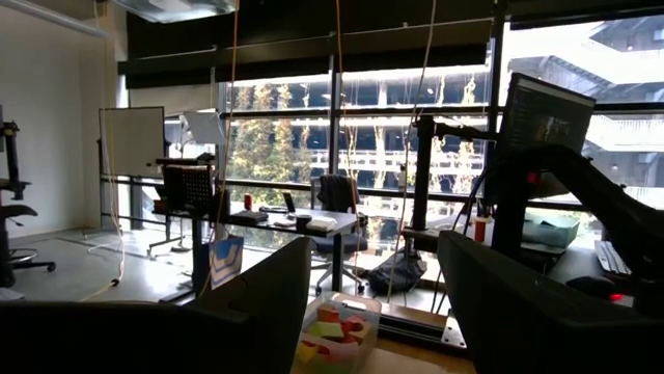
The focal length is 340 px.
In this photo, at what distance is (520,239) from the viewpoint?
0.626m

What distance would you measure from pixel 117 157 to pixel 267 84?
183.3 centimetres

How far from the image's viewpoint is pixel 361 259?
3.460 m

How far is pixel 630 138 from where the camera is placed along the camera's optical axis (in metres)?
2.775

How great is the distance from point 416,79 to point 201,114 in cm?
223.2

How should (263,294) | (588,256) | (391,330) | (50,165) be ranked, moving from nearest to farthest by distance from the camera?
1. (263,294)
2. (391,330)
3. (588,256)
4. (50,165)

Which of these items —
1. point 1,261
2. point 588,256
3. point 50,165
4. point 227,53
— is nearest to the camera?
point 588,256

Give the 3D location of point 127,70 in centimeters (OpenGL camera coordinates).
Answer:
(-274.3, 158.3, -438.1)

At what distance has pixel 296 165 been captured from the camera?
370.5 centimetres

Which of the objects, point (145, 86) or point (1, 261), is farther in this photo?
point (145, 86)

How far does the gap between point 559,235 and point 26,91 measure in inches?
214.16

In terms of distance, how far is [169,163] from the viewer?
2.573m

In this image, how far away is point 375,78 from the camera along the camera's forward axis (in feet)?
11.052

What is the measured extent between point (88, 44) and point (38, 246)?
8.867 feet

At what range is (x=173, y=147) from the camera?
363.2cm

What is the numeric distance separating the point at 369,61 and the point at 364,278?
2.112m

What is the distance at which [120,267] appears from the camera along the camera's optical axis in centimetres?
357.1

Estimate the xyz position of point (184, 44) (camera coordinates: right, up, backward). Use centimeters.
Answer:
(-184.5, 178.4, -406.9)

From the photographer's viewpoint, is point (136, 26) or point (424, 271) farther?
point (136, 26)

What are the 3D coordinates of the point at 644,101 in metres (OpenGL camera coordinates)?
(2.542, 0.730, -2.727)

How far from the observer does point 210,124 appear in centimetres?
353.7

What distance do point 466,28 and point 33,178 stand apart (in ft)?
17.183
